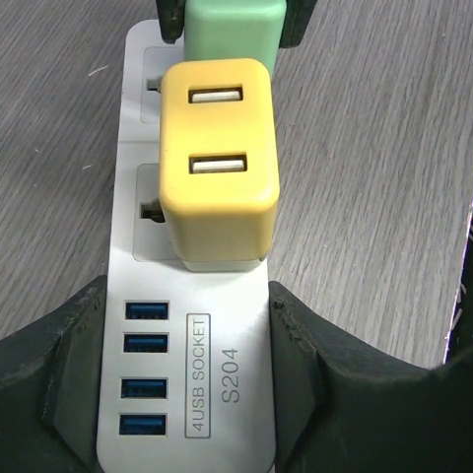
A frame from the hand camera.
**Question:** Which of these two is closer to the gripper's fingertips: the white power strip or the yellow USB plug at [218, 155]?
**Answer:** white power strip

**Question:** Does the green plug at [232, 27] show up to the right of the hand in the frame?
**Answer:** yes

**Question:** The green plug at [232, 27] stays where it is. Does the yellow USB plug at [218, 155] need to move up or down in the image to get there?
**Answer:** up

